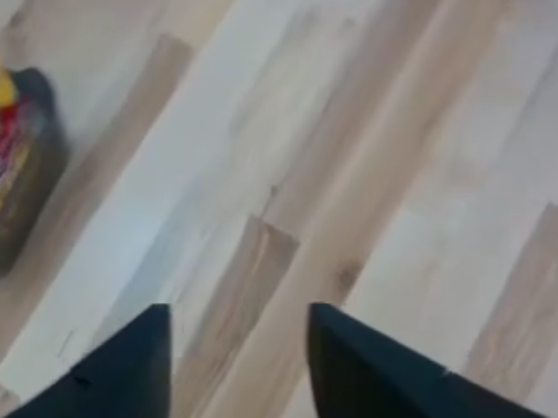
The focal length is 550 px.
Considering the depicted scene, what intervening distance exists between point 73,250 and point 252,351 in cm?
13.8

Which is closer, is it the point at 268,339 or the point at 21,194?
the point at 21,194

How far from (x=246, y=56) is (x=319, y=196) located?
0.114 metres

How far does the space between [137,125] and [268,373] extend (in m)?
0.192

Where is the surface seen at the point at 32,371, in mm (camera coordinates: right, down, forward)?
(-161, 107, 333)

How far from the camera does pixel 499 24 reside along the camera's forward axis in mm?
436

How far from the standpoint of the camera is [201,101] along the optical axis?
389mm

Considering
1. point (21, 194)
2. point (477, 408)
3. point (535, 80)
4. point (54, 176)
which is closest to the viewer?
point (477, 408)

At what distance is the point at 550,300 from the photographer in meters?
0.401

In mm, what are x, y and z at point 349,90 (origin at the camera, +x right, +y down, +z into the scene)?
(48, -85, 408)

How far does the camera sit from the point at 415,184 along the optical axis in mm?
402

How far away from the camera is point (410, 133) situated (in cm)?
40.9

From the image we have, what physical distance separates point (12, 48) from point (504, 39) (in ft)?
1.178

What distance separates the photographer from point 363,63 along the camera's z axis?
1.358 ft

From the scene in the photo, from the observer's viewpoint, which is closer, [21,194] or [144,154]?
[21,194]

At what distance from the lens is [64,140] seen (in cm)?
36.6

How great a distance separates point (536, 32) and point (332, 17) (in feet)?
0.491

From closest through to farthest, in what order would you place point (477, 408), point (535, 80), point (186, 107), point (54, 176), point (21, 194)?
point (477, 408) < point (21, 194) < point (54, 176) < point (186, 107) < point (535, 80)

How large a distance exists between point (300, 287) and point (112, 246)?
0.429ft

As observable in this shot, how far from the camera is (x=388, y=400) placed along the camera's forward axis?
7.3cm

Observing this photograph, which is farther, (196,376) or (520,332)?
(520,332)

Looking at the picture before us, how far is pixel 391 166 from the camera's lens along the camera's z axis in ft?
1.319

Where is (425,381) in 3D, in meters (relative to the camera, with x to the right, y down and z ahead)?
(0.019, 0.023, 0.075)
